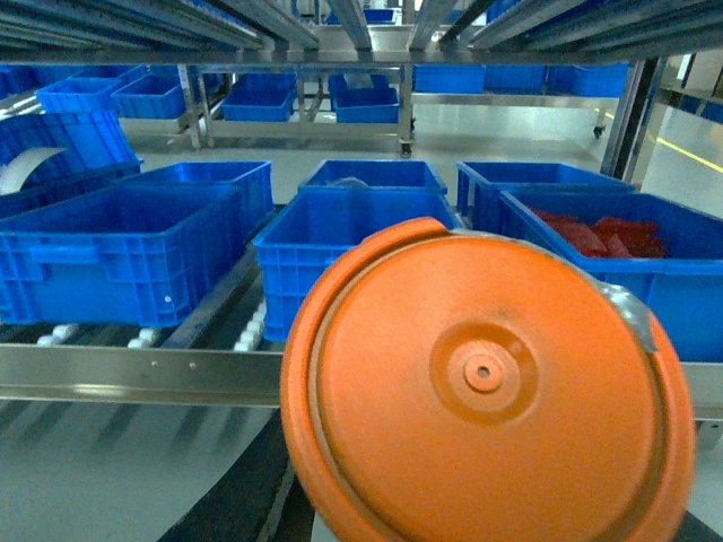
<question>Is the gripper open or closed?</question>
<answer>Can't tell; no jaws clearly visible</answer>
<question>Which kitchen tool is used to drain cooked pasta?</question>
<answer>A colander</answer>
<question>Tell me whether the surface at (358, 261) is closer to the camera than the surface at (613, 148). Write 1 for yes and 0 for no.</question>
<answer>1</answer>
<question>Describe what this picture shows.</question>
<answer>A large round orange object is close to the camera, in front of metal racks with rollers that hold many blue plastic crates.</answer>
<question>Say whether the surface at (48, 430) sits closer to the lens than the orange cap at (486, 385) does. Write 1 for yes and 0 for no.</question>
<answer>0</answer>
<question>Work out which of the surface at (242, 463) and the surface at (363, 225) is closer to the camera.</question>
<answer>Going with the surface at (242, 463).</answer>
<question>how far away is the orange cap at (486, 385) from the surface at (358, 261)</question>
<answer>The distance is about 2.8cm.</answer>
